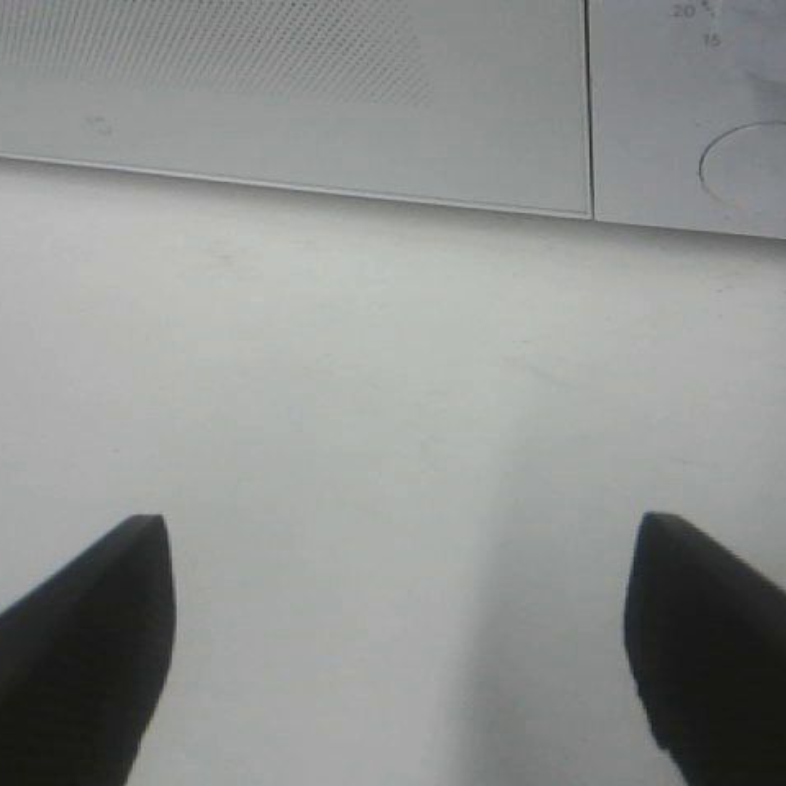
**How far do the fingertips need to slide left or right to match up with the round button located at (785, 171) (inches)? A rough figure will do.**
Right: 4 in

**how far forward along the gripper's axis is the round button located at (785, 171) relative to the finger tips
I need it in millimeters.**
113 mm

